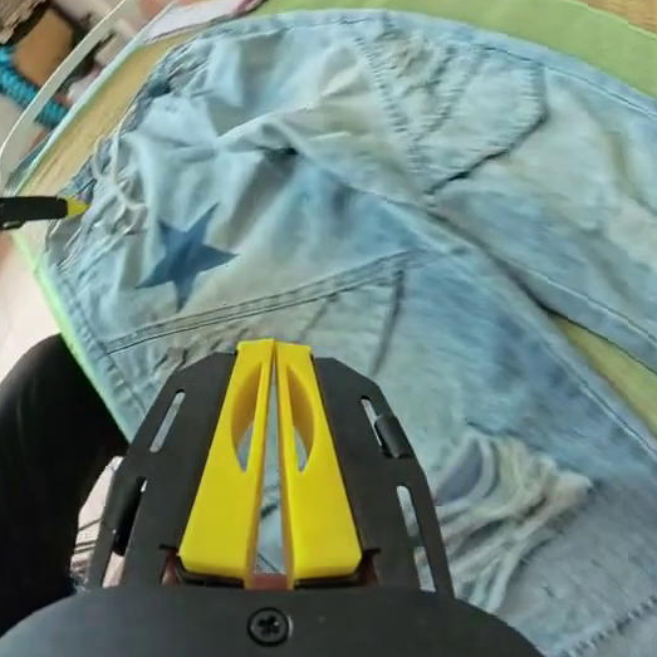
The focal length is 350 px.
Distance from camera: which is greater, the spot at pixel (132,411) or the spot at pixel (533,627)? Answer: Between the spot at pixel (132,411) and the spot at pixel (533,627), the more distant from the lens is the spot at pixel (132,411).
please estimate depth for the spot at pixel (143,58)
[inches] Answer: The range from the camera to the spot at pixel (143,58) is 21.4 inches.
What's farther from the viewpoint: the spot at pixel (289,137) or the spot at pixel (526,539)? Answer: Between the spot at pixel (289,137) and the spot at pixel (526,539), the one lying at greater depth is the spot at pixel (289,137).
Work out how far the spot at pixel (200,118) is from the camera's viewpoint. [inches] Answer: The camera is separated from the spot at pixel (200,118) by 14.2 inches.
Less than 30 inches between the lens and the spot at pixel (284,260)? True or false? Answer: true
What's the straight distance from the spot at pixel (143,58) over to the spot at pixel (132,411), in inches? Answer: As the crow flies, the spot at pixel (143,58) to the spot at pixel (132,411) is 28.4 inches.
